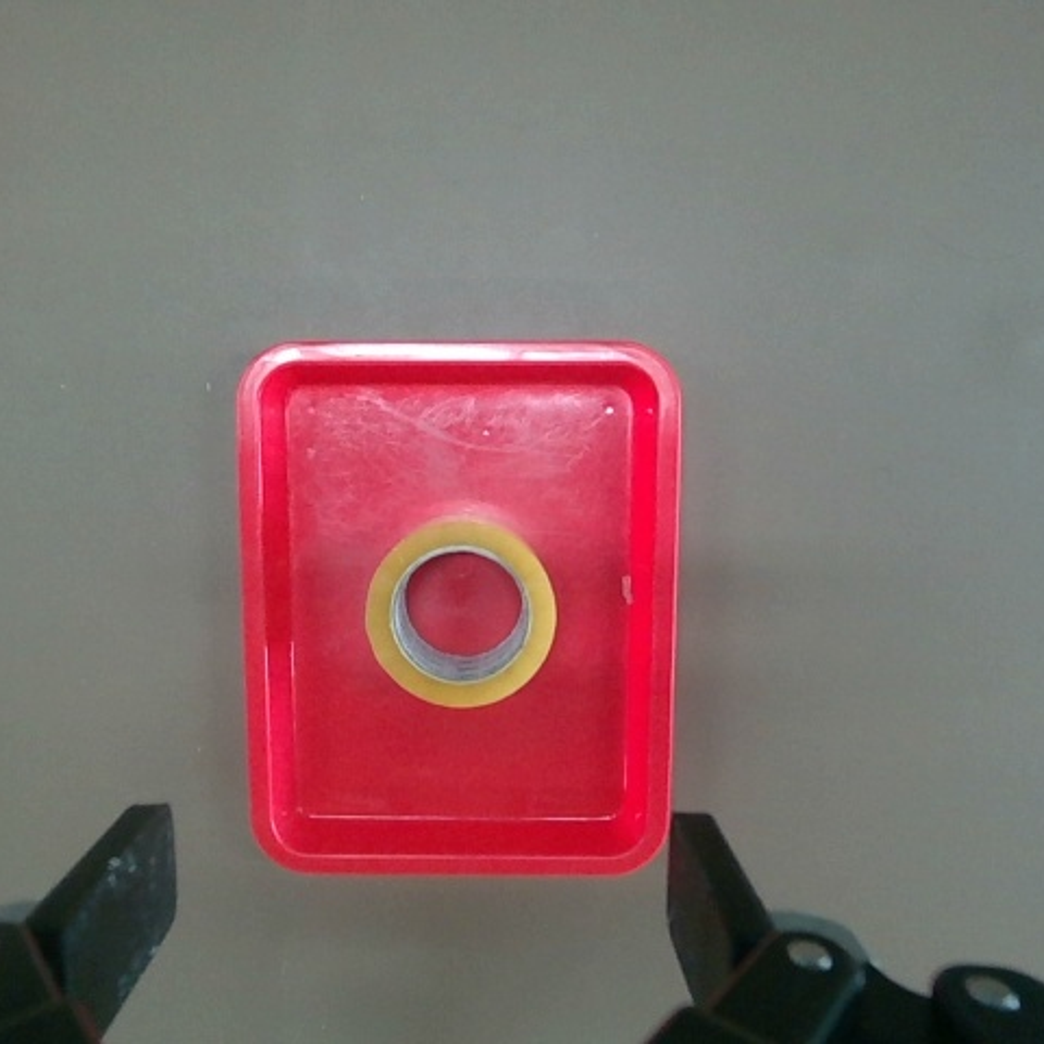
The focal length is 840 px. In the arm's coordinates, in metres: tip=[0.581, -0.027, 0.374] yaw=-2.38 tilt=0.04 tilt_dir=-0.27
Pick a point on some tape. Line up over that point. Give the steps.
Tape: pixel (460, 612)
Where the gripper would land: (473, 569)
Error right in the picture ≈ -0.009 m
Error up in the picture ≈ -0.027 m
Picture right, in the arm's axes = (cos(yaw), sin(yaw)) = (cos(-2.38), sin(-2.38)) = (-0.724, -0.690)
Picture up, in the arm's axes = (-sin(yaw), cos(yaw)) = (0.690, -0.724)
Move = error right · picture right + error up · picture up = -0.009 · (-0.724, -0.690) + (-0.027) · (0.690, -0.724) = (-0.012, 0.026) m
Target = tip + move = (0.581, -0.027) + (-0.012, 0.026) = (0.569, -0.001) m
Length of the move = √((-0.012)² + 0.026²) = 0.029 m
Already lined up (within 0.02 m)? 0.029 ≥ 0.02, so no
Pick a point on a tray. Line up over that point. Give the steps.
Tray: pixel (288, 738)
Where the gripper would land: (473, 569)
Error right in the picture ≈ -0.123 m
Error up in the picture ≈ -0.108 m
Picture right, in the arm's axes = (cos(yaw), sin(yaw)) = (cos(-2.38), sin(-2.38)) = (-0.724, -0.690)
Picture up, in the arm's axes = (-sin(yaw), cos(yaw)) = (0.690, -0.724)
Move = error right · picture right + error up · picture up = -0.123 · (-0.724, -0.690) + (-0.108) · (0.690, -0.724) = (0.015, 0.163) m
Target = tip + move = (0.581, -0.027) + (0.015, 0.163) = (0.596, 0.136) m
Length of the move = √(0.015² + 0.163²) = 0.164 m
Already lined up (within 0.02 m)? 0.164 ≥ 0.02, so no
